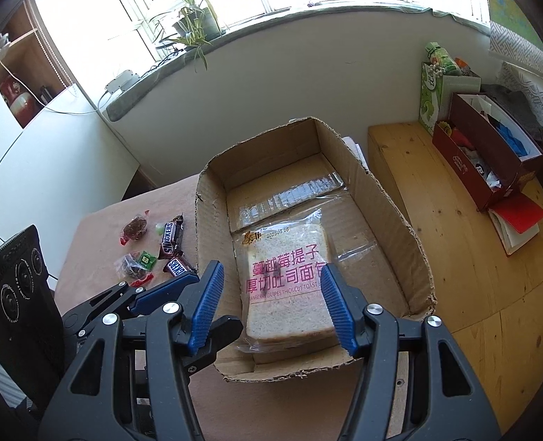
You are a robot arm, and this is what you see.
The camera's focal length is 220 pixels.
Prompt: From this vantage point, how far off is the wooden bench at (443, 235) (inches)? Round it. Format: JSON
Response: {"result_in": 16}

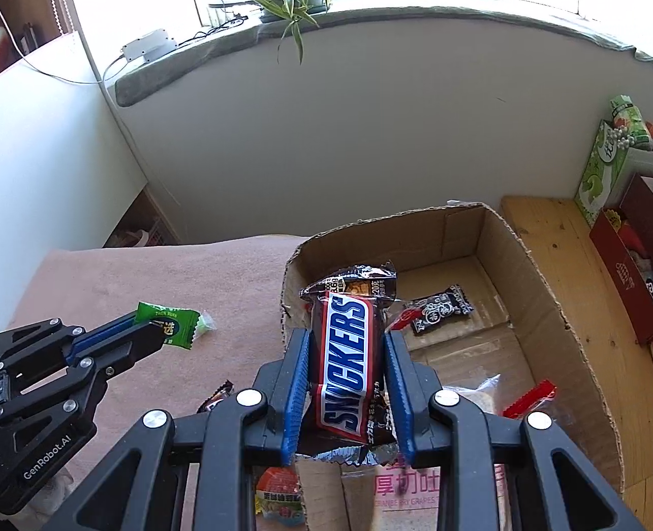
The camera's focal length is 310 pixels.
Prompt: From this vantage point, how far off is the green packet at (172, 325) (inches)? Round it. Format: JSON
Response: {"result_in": 6}

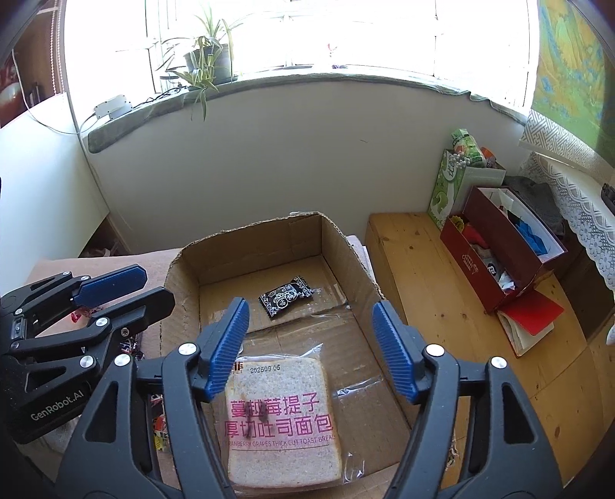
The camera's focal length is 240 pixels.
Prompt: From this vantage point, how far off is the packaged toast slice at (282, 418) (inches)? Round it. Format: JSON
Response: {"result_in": 5}

